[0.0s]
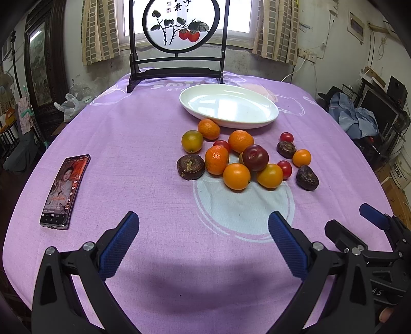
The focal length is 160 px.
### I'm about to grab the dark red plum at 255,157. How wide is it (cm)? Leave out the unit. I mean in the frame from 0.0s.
3.8

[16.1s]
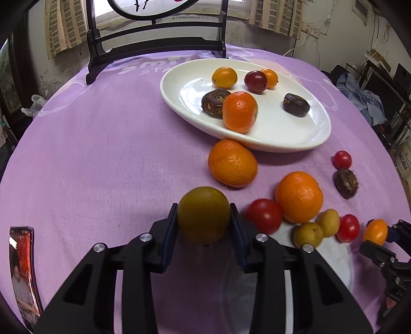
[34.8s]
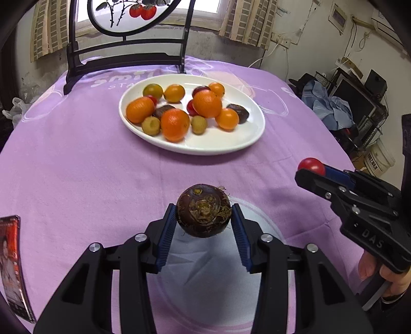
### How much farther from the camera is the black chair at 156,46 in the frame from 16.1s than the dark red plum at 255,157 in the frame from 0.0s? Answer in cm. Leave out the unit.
9.5

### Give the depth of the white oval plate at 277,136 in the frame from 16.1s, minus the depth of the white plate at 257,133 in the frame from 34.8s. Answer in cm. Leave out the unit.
-5.2

